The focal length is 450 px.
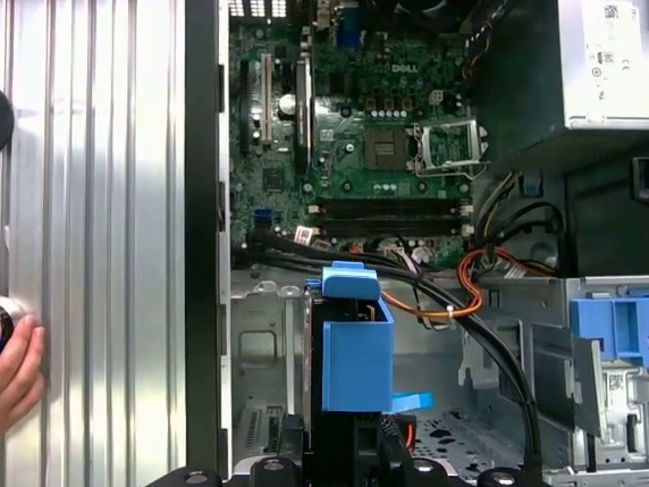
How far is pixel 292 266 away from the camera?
1.183 feet

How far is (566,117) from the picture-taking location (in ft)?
1.042

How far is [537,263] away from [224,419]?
1.116 feet

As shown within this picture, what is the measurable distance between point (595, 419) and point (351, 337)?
0.762ft

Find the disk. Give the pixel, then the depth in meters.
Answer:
[355,342], 0.123 meters

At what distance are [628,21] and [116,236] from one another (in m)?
0.460

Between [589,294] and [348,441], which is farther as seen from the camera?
[589,294]

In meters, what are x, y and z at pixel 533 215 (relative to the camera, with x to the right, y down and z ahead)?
(0.216, -0.029, 0.468)

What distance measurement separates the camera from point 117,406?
42.0 cm

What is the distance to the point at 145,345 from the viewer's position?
1.398 ft

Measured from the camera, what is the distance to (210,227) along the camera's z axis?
27.3 centimetres

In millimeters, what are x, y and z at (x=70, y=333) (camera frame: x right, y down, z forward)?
(-245, 86, 421)

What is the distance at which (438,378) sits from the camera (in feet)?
1.484

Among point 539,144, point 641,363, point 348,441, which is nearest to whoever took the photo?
point 348,441

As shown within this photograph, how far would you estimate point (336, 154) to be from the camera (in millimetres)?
443

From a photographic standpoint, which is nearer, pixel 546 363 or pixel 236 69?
pixel 546 363

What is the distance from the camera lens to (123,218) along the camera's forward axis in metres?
0.435

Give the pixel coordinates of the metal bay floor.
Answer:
(269, 354)

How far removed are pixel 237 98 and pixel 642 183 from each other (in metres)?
0.345
